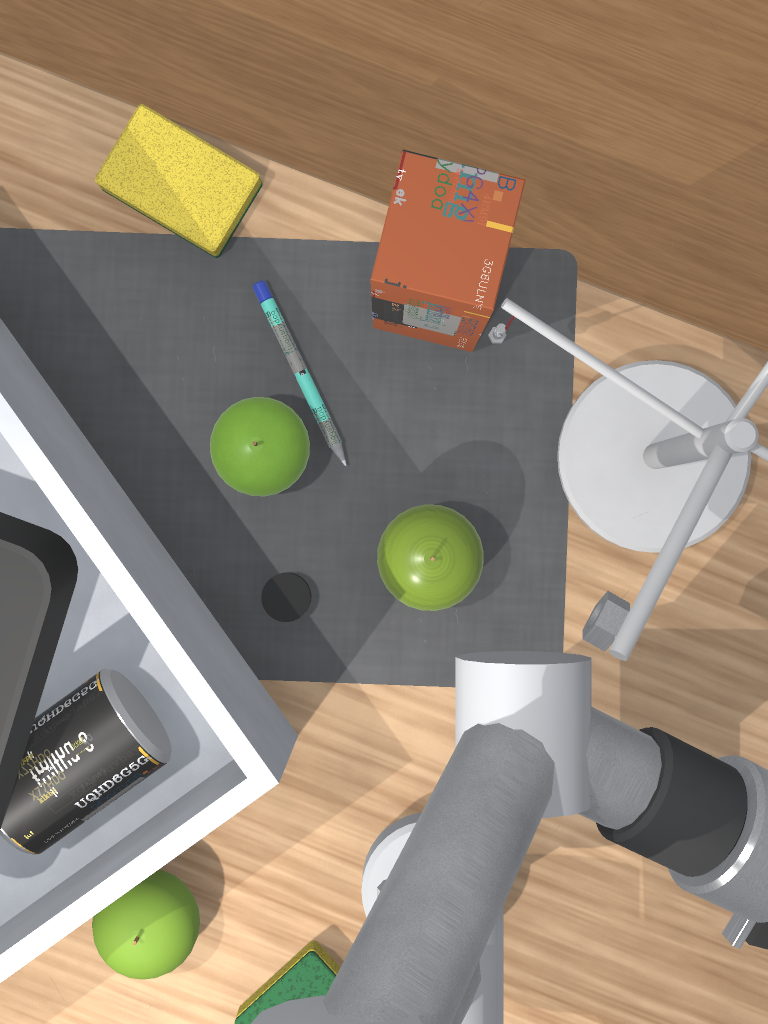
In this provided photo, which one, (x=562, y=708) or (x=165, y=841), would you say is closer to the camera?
(x=562, y=708)

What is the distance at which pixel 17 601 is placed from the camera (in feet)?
2.66

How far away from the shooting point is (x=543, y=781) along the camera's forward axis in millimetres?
664

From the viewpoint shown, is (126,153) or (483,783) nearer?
(483,783)

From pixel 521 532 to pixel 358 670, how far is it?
146mm

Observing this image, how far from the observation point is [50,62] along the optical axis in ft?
5.67

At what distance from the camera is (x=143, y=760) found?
2.805ft

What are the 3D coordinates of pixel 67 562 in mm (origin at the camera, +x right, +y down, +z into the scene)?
(-185, 30, 791)

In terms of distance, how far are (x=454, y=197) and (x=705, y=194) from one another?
1079 mm

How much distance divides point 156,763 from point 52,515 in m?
0.19

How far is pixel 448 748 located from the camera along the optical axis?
922 millimetres

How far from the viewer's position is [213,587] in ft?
3.03

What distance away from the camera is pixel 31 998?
0.92m

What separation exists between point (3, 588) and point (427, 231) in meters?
0.33

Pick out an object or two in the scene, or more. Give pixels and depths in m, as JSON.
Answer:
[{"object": "can", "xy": [82, 760], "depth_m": 0.845}, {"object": "nut", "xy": [605, 621], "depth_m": 0.700}]

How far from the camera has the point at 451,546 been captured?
86.0 cm

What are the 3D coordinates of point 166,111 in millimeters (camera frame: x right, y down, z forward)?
(-277, -511, 1727)

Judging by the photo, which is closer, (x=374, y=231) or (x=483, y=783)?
(x=483, y=783)
